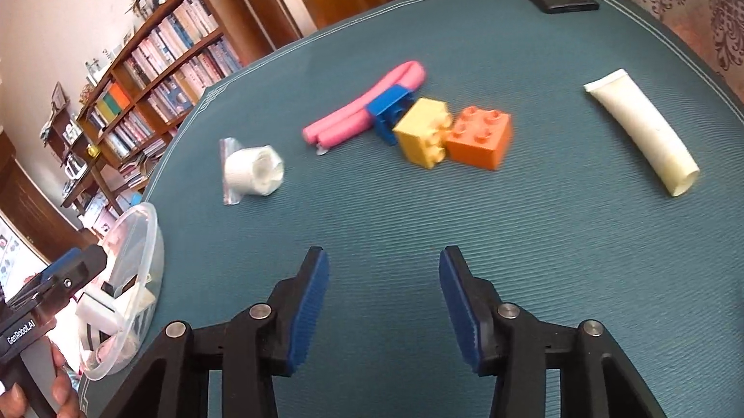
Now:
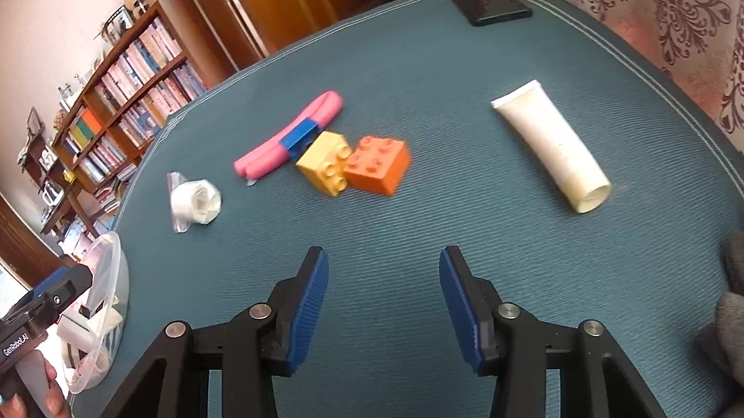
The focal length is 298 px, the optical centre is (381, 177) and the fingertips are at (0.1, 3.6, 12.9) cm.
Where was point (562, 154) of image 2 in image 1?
[659, 139]
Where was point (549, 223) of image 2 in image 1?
[646, 204]
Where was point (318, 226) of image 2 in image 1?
[408, 200]
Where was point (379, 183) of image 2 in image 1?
[487, 155]
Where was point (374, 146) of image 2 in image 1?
[479, 117]
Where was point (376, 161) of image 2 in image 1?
[485, 131]
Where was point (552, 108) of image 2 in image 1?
[643, 96]
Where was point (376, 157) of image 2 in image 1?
[484, 128]
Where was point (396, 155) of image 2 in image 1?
[504, 128]
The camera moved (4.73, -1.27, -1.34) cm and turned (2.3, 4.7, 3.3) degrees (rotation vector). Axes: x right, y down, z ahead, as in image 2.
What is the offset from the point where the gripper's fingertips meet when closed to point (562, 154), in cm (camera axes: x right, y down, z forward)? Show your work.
Same point in image 1: (659, 139)
Lens distortion: too large to triangulate
Estimated depth ≈ 13.3 cm
Right of the camera ≈ 9.4 cm
Down from the camera ≈ -1.2 cm
Offset = (right, down, depth) - fingertips = (9.4, -1.2, 13.3) - (0.1, 3.6, 12.9) = (9.3, -4.8, 0.4) cm
Between the fingers? no
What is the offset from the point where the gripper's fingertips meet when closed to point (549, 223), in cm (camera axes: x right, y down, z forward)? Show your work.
Same point in image 1: (646, 204)
Lens distortion: too large to triangulate
Estimated depth ≈ 13.6 cm
Right of the camera ≈ 8.8 cm
Down from the camera ≈ 2.3 cm
Offset = (right, down, depth) - fingertips = (8.8, 2.3, 13.6) - (0.1, 3.6, 12.9) = (8.7, -1.3, 0.7) cm
Between the fingers? no
